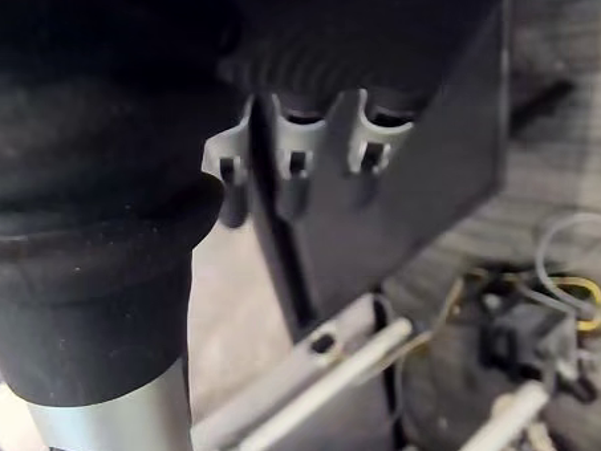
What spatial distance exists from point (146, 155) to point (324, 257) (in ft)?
1.171

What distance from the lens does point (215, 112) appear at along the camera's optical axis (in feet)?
0.228

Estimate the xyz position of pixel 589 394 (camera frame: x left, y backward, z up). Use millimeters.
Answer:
(-624, -899, -367)

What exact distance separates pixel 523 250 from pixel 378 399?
2.553 ft

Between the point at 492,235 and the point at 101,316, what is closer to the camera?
the point at 101,316

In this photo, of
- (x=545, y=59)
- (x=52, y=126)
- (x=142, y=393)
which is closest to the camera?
(x=52, y=126)

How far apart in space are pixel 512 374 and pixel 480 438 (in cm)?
18.1

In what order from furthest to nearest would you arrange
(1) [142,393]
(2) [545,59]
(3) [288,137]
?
(2) [545,59], (3) [288,137], (1) [142,393]

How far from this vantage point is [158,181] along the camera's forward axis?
6.4cm

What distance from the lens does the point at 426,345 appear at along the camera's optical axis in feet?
3.950

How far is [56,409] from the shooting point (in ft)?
0.244

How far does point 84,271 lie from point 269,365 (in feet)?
3.500

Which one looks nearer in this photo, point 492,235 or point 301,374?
point 492,235

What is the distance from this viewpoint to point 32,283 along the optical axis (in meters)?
0.057

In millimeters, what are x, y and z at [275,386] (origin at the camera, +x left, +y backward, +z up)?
(66, -1090, -447)

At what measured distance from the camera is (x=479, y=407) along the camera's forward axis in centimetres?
115.8

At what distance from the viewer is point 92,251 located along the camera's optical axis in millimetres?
59

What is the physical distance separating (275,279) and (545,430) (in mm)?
993

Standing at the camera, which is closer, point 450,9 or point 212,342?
point 450,9

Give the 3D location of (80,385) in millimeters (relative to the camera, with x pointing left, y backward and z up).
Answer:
(42, -72, -31)

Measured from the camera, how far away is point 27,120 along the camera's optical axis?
4.9 centimetres

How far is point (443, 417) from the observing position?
4.271 feet

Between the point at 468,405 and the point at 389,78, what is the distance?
1.319 m
